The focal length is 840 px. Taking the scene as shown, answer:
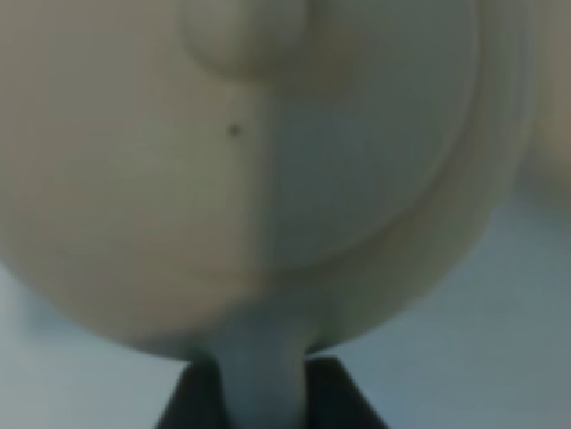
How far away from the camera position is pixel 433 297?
252 millimetres

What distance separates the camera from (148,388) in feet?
0.754

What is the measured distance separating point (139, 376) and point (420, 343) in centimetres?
8.3

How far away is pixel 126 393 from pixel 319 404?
13.7cm

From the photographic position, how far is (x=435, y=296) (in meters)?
0.252

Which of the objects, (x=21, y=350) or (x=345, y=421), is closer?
(x=345, y=421)

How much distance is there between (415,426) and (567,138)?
0.095 m

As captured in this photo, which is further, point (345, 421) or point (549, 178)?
point (549, 178)

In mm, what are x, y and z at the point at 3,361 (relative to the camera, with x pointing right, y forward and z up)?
(-73, 218, -38)

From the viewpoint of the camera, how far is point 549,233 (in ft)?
0.858

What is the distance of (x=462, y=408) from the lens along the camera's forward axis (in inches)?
10.17

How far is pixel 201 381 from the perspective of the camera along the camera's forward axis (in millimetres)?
109

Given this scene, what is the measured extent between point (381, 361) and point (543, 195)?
0.228 feet

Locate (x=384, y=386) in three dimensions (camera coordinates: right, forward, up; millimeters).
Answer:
(29, 250, -50)

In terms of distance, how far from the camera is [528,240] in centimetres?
26.0

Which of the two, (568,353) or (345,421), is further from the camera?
(568,353)

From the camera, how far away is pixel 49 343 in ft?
0.725
